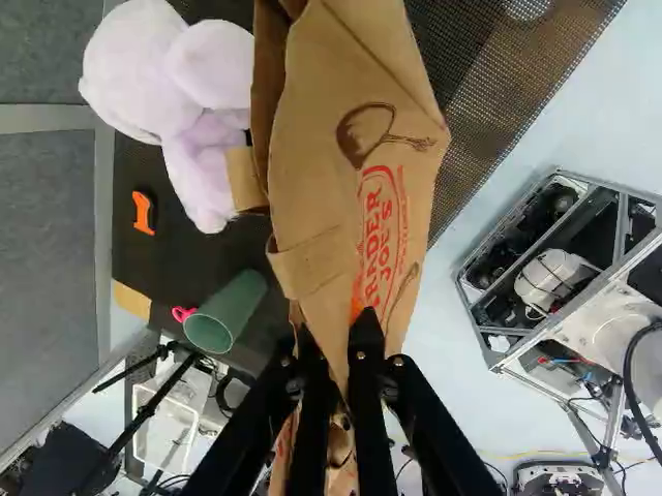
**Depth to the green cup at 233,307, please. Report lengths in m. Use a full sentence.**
From the viewpoint of this photo, the green cup at 233,307 is 0.44 m away.

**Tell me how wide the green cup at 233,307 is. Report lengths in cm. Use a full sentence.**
In reality, the green cup at 233,307 is 8 cm wide.

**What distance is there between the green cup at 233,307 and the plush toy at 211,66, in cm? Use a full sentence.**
The distance from the green cup at 233,307 to the plush toy at 211,66 is 35 cm.

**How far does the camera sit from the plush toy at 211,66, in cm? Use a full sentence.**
From the viewpoint of this photo, the plush toy at 211,66 is 25 cm away.

